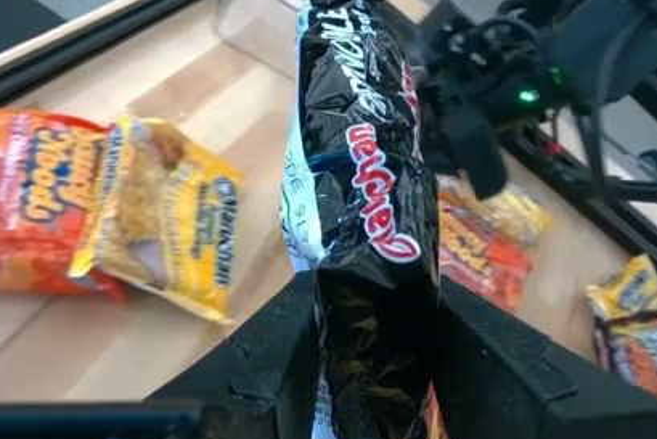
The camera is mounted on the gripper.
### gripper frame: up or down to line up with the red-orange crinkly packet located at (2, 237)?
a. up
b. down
b

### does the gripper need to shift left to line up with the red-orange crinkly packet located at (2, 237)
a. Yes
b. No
a

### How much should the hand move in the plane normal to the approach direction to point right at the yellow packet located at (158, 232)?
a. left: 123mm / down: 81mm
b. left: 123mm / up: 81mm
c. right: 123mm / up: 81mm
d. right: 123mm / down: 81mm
a

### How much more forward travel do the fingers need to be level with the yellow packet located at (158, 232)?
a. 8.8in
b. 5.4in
a

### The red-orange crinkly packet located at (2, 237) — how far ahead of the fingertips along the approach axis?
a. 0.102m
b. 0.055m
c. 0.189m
c

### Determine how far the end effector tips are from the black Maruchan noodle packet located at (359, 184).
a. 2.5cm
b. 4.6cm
a

